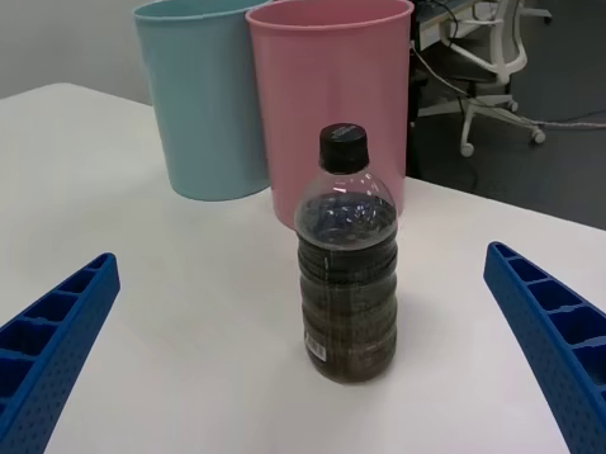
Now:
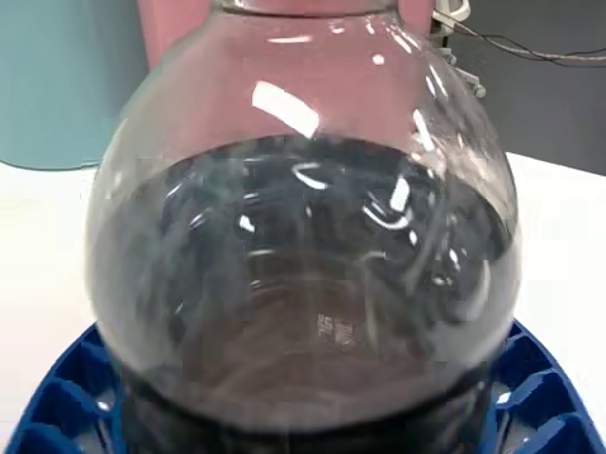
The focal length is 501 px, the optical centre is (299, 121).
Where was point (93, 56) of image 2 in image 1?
[234, 141]
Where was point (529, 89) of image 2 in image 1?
[589, 133]
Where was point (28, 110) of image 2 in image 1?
[201, 168]
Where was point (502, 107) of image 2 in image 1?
[561, 151]
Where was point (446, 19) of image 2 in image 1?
[501, 71]
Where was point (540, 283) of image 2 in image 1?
[457, 258]
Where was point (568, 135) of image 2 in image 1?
out of view
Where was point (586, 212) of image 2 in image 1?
[498, 226]
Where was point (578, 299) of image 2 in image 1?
[473, 265]
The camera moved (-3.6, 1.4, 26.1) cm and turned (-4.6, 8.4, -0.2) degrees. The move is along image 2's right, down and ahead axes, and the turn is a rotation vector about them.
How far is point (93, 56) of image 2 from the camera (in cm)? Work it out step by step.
Same point in image 1: (234, 141)
Lens distortion: small
Without the rotation = (234, 141) rotated by (4.6, -8.4, 0.2) degrees = (157, 100)
Parallax in x = 157 − 93 = 64 px
Pixels from centre = 157 − 299 = -142 px
Depth = (focal length × move right − pixels from centre × move ahead) / parallax = (501 × (-3.6) − (-142) × 26.1) / 64 = (-1803.6 − (-3706.2)) / 64 = 1902.6 / 64 = 29.7 cm
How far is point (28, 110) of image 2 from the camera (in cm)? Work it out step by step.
Same point in image 1: (201, 168)
Lens distortion: small
Without the rotation = (201, 168) rotated by (4.6, -8.4, 0.2) degrees = (122, 128)
Parallax in x = 122 − 28 = 94 px
Pixels from centre = 122 − 299 = -177 px
Depth = (focal length × move right − pixels from centre × move ahead) / parallax = (501 × (-3.6) − (-177) × 26.1) / 94 = (-1803.6 − (-4619.7)) / 94 = 2816.1 / 94 = 30.0 cm
